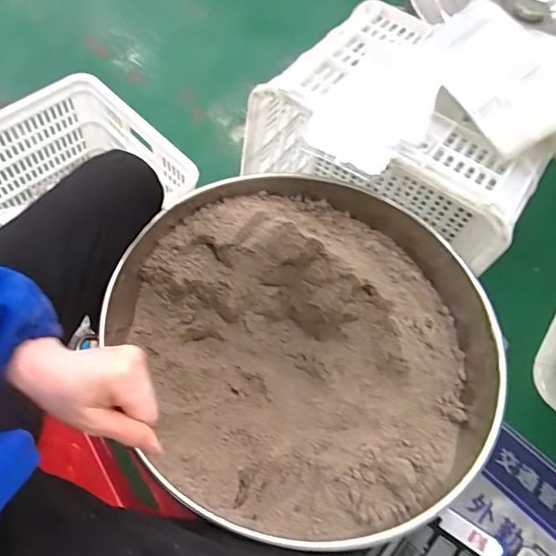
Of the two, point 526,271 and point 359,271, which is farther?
point 526,271

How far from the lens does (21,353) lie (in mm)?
374

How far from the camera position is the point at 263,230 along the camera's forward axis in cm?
66.0

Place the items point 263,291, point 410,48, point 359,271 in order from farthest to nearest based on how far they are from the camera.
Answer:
1. point 410,48
2. point 263,291
3. point 359,271

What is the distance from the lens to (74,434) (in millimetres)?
540

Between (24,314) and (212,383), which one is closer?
(24,314)

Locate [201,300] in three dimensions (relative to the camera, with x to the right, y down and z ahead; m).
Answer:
(-0.124, 0.035, 0.725)

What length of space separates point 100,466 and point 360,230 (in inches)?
20.09

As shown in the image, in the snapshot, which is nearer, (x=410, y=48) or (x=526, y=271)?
(x=410, y=48)

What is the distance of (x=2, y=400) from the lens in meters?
0.379

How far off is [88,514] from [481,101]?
724 millimetres

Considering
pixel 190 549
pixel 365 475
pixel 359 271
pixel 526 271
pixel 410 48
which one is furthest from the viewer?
pixel 526 271

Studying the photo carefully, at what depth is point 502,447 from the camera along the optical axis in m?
0.776

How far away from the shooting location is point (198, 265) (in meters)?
0.692

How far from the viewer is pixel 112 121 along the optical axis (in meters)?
1.134

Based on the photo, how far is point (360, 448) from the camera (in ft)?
1.972

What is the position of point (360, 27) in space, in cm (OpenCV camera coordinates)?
(13.8, -43.3, 82.1)

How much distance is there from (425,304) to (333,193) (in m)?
0.230

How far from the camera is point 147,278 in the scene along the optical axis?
70.1cm

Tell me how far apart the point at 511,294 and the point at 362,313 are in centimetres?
104.9

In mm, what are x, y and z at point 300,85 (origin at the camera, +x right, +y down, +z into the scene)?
(31, -287, 699)

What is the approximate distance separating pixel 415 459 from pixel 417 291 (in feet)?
0.814

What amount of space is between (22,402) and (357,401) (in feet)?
1.435
